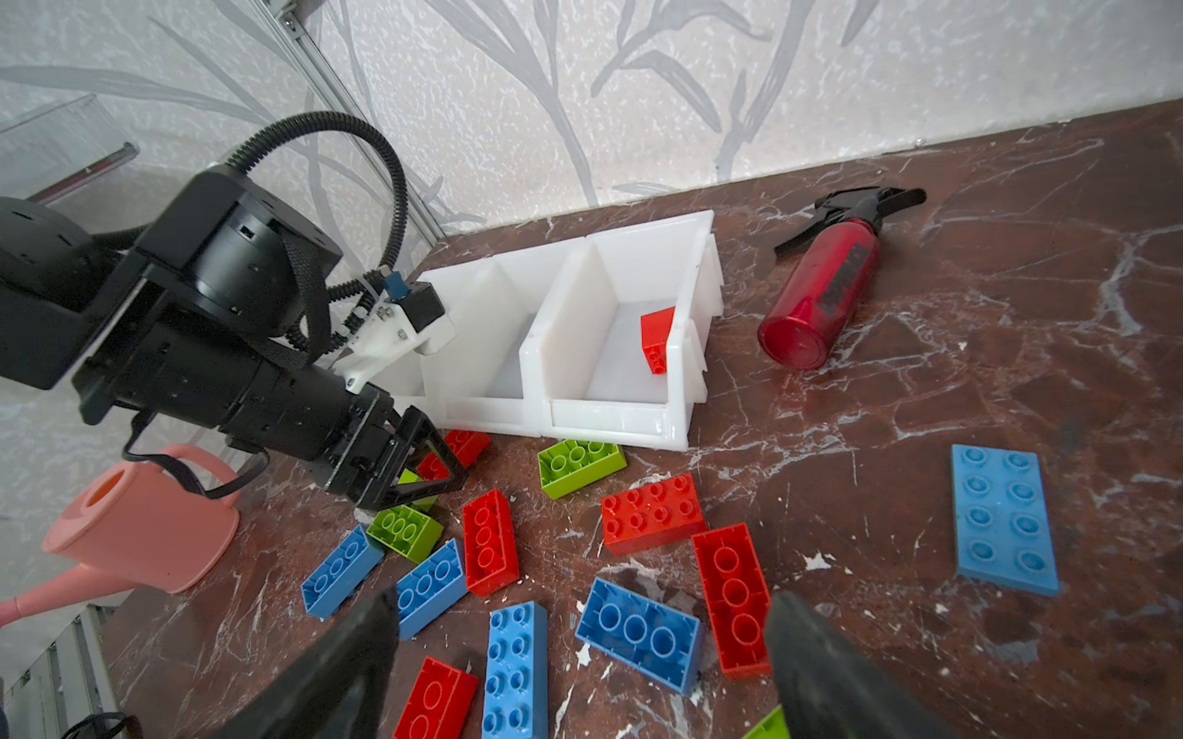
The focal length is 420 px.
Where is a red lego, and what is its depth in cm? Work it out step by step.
Pixel: (655, 514)
Endpoints: (604, 529), (698, 502)
Apparent span = √((698 - 604)² + (529 - 502)²) = 98 px
True span ≈ 6.3 cm
Distance = focal length × true span / apparent span = 420 × 6.3 / 98 = 27.0 cm
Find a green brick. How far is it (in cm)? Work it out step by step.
Pixel: (577, 463)
Endpoints: (540, 479), (615, 444)
Apparent span = √((615 - 540)² + (479 - 444)²) = 83 px
True span ≈ 6.3 cm
Distance = focal length × true span / apparent span = 420 × 6.3 / 83 = 31.9 cm
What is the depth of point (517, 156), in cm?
66.5
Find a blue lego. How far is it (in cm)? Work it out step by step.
Pixel: (1004, 532)
Endpoints: (1001, 450), (1009, 587)
Apparent span = √((1009 - 1001)² + (587 - 450)²) = 137 px
True span ≈ 6.4 cm
Distance = focal length × true span / apparent span = 420 × 6.4 / 137 = 19.6 cm
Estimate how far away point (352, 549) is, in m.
0.36
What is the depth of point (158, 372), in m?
0.21
